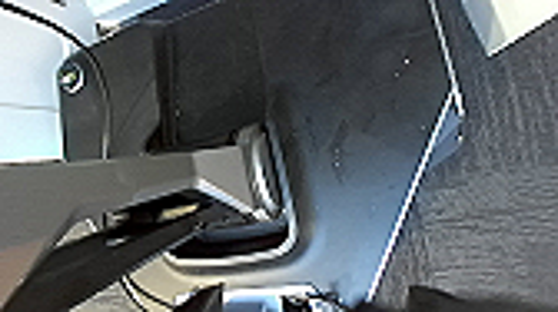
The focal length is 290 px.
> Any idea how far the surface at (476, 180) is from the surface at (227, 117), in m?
0.528 meters
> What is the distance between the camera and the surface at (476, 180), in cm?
60.3 centimeters
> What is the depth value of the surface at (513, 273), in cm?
58.9 centimeters
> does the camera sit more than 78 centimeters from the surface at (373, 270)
No
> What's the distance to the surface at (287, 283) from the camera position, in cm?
40.7 centimeters
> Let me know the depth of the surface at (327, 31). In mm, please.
411 millimeters
